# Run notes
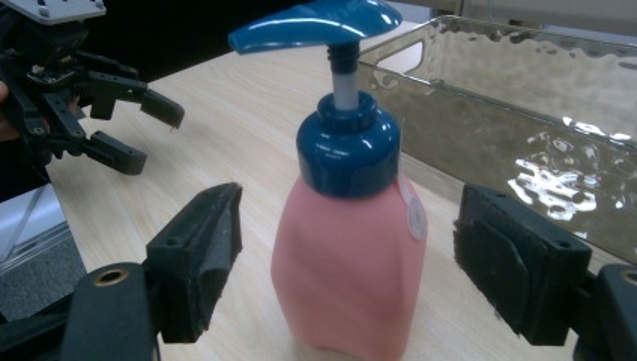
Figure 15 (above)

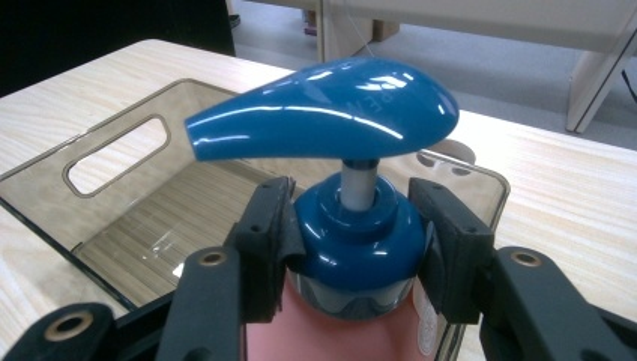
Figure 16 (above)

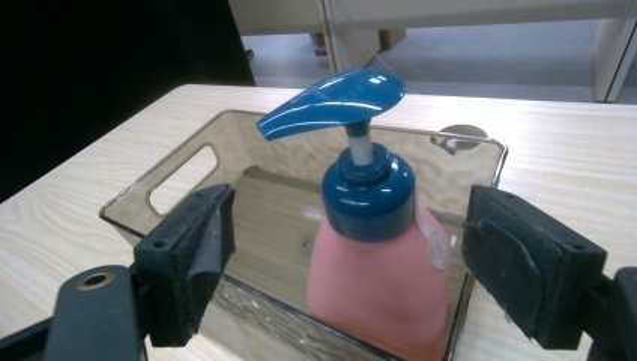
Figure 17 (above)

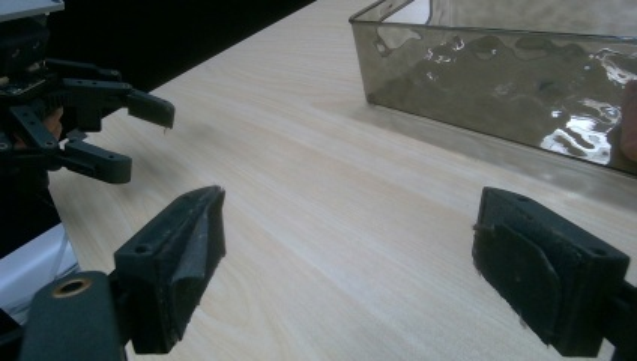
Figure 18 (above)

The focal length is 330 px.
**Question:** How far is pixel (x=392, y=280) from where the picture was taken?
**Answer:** That's 6.9in.

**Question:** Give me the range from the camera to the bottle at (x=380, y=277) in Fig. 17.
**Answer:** The depth is 5.1in.

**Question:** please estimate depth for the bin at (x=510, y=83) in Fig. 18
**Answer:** 7.7in.

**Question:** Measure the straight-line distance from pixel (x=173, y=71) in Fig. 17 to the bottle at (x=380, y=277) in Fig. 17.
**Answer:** Looks like 51.3in.

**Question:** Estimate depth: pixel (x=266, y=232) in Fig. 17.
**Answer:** About 11.9in from the camera.

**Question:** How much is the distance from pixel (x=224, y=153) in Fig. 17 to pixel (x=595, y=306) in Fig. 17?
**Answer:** Approximately 12.8in.

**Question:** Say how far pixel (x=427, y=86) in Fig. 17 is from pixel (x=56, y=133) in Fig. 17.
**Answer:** Close to 63.3in.

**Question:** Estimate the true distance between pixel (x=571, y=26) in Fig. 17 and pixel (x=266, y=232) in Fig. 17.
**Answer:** roughly 93.5in

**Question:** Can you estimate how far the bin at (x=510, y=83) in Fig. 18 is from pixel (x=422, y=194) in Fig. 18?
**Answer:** Close to 3.3in.

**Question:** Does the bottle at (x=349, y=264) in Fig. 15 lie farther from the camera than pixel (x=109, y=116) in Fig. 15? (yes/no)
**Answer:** No

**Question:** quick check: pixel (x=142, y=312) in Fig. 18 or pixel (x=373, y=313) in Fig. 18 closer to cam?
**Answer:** Pretty sure it's pixel (x=142, y=312) in Fig. 18.

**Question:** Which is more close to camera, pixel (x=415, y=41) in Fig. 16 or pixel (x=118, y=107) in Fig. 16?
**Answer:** I'd say pixel (x=118, y=107) in Fig. 16.

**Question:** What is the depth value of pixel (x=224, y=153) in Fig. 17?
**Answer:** It's about 13.6in away.

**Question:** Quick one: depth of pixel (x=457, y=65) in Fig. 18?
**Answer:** Around 8.4in.

